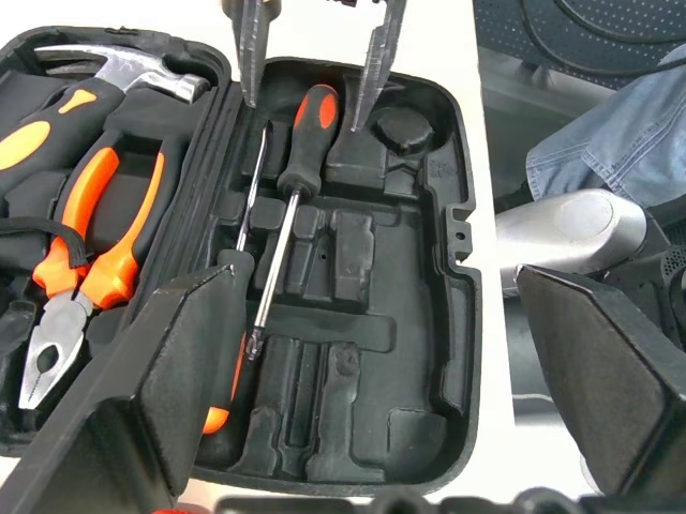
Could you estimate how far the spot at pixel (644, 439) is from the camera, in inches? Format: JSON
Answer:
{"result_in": 2.4}
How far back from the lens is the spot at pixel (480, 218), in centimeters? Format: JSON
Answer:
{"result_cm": 24.5}
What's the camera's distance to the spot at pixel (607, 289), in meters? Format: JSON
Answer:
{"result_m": 0.076}
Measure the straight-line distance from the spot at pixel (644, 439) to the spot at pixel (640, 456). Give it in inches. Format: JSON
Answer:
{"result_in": 0.1}
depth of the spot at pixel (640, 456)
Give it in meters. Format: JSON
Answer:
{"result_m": 0.062}
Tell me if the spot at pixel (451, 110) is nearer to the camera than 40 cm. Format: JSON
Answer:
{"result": true}
